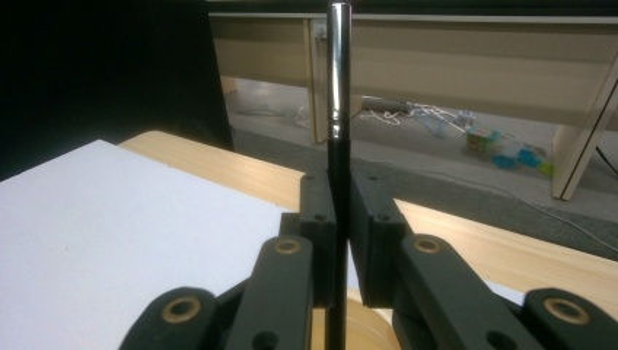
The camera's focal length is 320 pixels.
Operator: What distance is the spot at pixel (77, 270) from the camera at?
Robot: Estimated at 0.31 m.
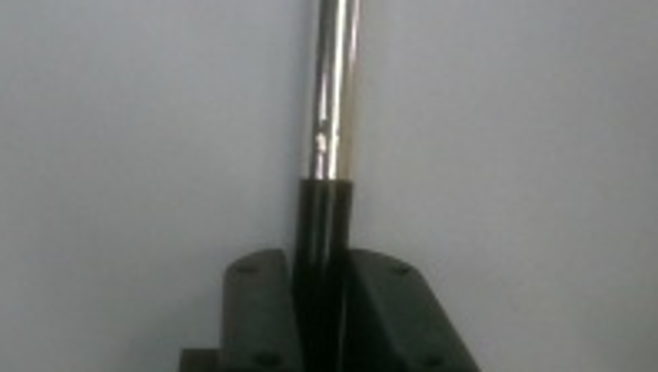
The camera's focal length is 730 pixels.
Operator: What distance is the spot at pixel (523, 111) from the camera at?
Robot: Estimated at 0.12 m.
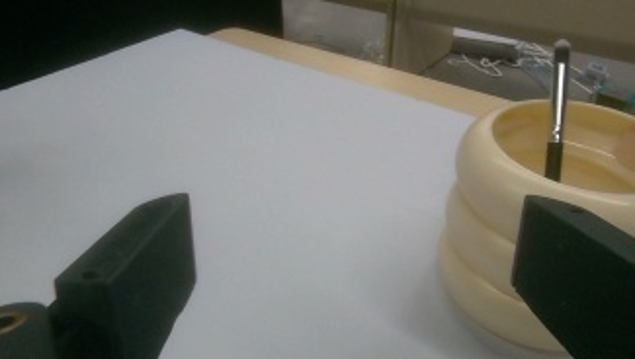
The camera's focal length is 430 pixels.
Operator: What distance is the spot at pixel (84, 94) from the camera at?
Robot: Estimated at 0.47 m.
